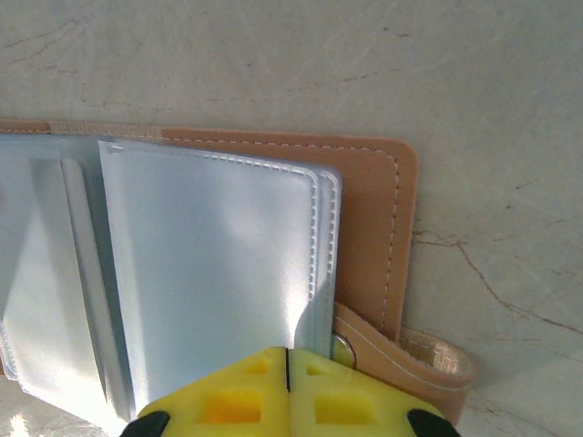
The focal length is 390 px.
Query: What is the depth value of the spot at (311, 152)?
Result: approx. 8.1 centimeters
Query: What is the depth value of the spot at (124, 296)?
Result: approx. 10.3 centimeters
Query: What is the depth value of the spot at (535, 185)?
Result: approx. 6.8 centimeters
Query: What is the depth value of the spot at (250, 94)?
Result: approx. 8.5 centimeters
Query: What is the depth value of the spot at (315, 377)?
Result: approx. 7.5 centimeters
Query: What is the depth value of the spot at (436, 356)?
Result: approx. 8.4 centimeters
